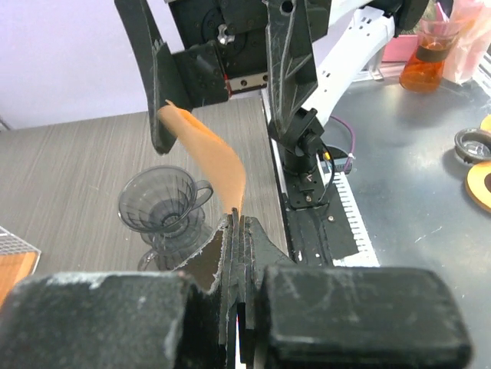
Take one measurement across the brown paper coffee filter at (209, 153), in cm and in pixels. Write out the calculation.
Real size ~ 1.9 cm
Opposite edges: (197, 162), (225, 143)
Size in pixels = sqrt((225 - 197)**2 + (162 - 143)**2) = 34 px
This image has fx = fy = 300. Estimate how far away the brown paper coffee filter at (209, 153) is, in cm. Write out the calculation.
Depth = focal length * real size / size in pixels = 300 * 1.9 / 34 = 16.8 cm
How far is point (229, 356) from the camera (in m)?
0.080
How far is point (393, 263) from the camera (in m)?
0.474
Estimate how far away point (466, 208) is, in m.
0.516
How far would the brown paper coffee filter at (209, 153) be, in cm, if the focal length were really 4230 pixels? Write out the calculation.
Depth = focal length * real size / size in pixels = 4230 * 1.9 / 34 = 236.4 cm
